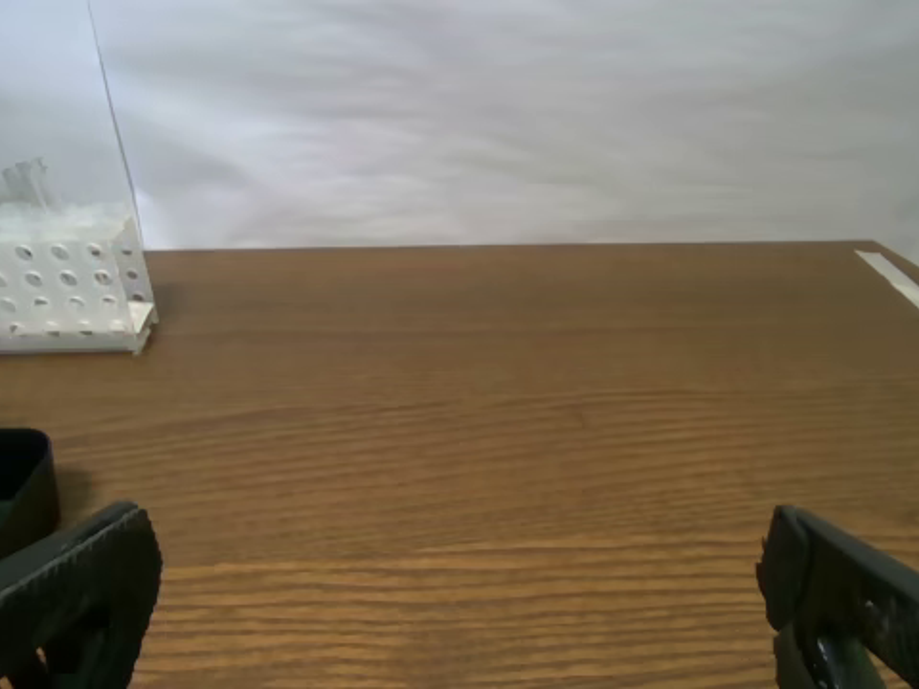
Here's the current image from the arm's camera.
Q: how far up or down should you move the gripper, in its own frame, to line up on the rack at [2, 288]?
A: The gripper's vertical error to the rack at [2, 288], expressed in its own frame, is 8.8 centimeters down.
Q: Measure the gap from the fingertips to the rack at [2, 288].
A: Measured from the fingertips, the rack at [2, 288] is 44.8 centimeters away.
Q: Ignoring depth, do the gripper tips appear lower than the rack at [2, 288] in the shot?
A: Yes.
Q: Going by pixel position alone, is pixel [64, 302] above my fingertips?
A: Yes.
